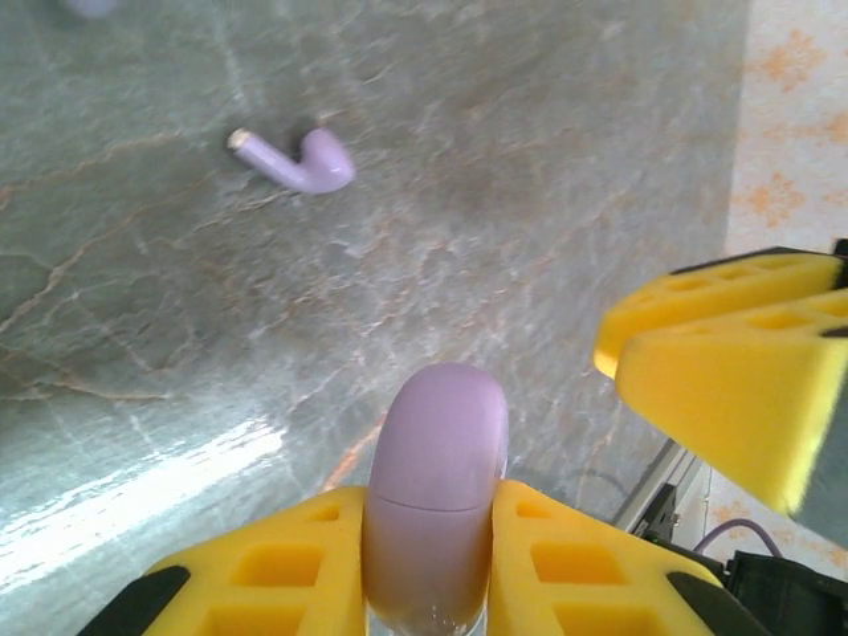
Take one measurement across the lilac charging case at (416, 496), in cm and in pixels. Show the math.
True size ≈ 1.9 cm
Edge pixels: (368, 489), (490, 508)
Size in pixels = √((490 - 368)² + (508 - 489)²) = 123 px
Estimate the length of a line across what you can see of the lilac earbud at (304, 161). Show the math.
True size ≈ 2.7 cm
Edge pixels: (245, 161), (351, 161)
Size in pixels = 351 - 245 = 106 px
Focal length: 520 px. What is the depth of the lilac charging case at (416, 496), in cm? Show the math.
Depth = focal length · true size / size in pixels = 520 · 1.9 / 123 = 8.0 cm
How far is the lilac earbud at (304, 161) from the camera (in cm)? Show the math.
Depth = focal length · true size / size in pixels = 520 · 2.7 / 106 = 13.2 cm
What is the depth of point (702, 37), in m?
0.402
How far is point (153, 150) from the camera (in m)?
0.111
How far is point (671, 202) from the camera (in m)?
0.399
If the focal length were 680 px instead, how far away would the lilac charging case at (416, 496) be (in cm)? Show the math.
Depth = focal length · true size / size in pixels = 680 · 1.9 / 123 = 10.5 cm
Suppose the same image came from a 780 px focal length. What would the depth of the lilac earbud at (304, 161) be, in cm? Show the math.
Depth = focal length · true size / size in pixels = 780 · 2.7 / 106 = 19.9 cm
